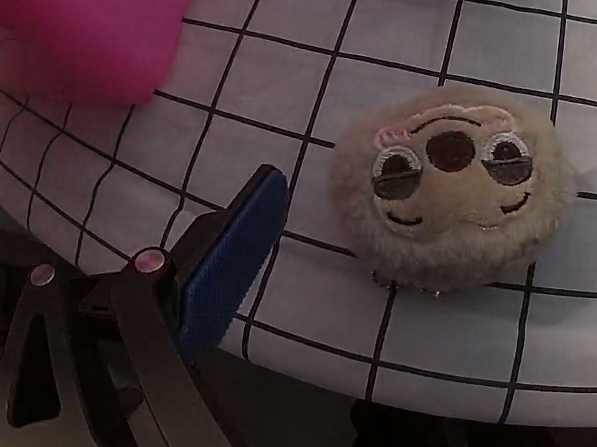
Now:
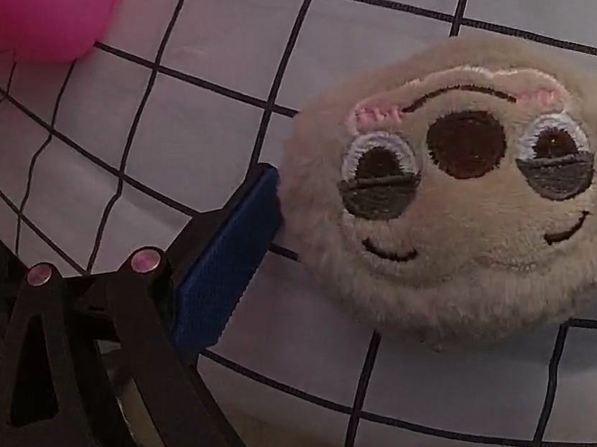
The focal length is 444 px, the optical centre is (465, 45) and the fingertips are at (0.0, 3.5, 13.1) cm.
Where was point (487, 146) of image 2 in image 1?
[463, 152]
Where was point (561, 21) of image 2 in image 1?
[517, 73]
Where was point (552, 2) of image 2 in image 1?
[511, 60]
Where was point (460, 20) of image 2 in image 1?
[445, 75]
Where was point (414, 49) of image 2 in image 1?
[413, 95]
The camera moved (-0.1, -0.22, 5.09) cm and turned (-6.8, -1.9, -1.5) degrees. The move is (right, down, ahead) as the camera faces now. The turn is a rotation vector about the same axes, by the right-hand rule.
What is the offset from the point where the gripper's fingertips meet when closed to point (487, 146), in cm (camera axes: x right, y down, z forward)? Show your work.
Same point in image 1: (463, 152)
Lens distortion: small
Corrected for the turn = (463, 152) rotated by (6.8, 1.9, 1.5) degrees = (476, 98)
Parallax in y = 98 − 146 = -48 px
Pixels from centre = 98 − 45 = 53 px
Depth = (focal length × move down − pixels from centre × move ahead) / parallax = (444 × (-0.22) − 53 × 5.09) / (-48) = (-97.68 − 269.77) / (-48) = -367.45 / (-48) = 7.7 cm
Right of the camera = (x − centre x) × depth / focal length = (487 − 465) × 7.7 / 444 = 0.4 cm
Down from the camera = (y − centre y) × depth / focal length = (146 − 45) × 7.7 / 444 = 1.8 cm
Offset = (right, down, depth) − fingertips = (0.4, 1.8, 7.7) − (0.0, 3.5, 13.1) = (0.4, -1.7, -5.4) cm
Is that point where the fingertips would close? no
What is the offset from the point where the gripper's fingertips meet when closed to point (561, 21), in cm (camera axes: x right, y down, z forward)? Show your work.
Same point in image 1: (517, 73)
Lens distortion: small
Corrected for the turn = (517, 73) rotated by (6.8, 1.9, 1.5) degrees = (532, 22)
Parallax in x = 532 − 561 = -29 px
Pixels from centre = 532 − 465 = 67 px
Depth = (focal length × move right − pixels from centre × move ahead) / parallax = (444 × (-0.1) − 67 × 5.09) / (-29) = (-44.4 − 341.03) / (-29) = -385.43 / (-29) = 13.3 cm
Right of the camera = (x − centre x) × depth / focal length = (561 − 465) × 13.3 / 444 = 2.9 cm
Down from the camera = (y − centre y) × depth / focal length = (21 − 45) × 13.3 / 444 = -0.7 cm
Offset = (right, down, depth) − fingertips = (2.9, -0.7, 13.3) − (0.0, 3.5, 13.1) = (2.9, -4.2, 0.2) cm
Is that point where the fingertips would close? no
